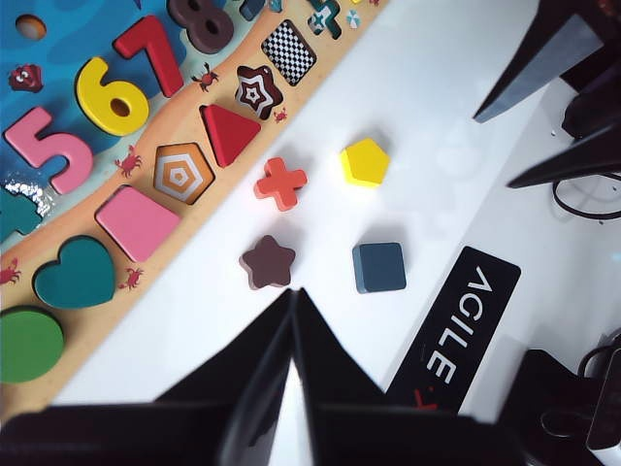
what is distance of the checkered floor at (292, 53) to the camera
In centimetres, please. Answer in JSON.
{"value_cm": 33.4}
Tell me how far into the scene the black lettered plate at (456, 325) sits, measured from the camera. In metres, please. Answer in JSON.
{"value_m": 0.383}
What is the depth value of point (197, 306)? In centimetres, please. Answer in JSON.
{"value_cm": 27.9}
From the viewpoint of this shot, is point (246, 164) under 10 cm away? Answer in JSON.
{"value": false}
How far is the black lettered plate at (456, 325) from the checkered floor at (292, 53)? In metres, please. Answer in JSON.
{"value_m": 0.262}
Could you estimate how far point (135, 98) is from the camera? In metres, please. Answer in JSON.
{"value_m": 0.264}
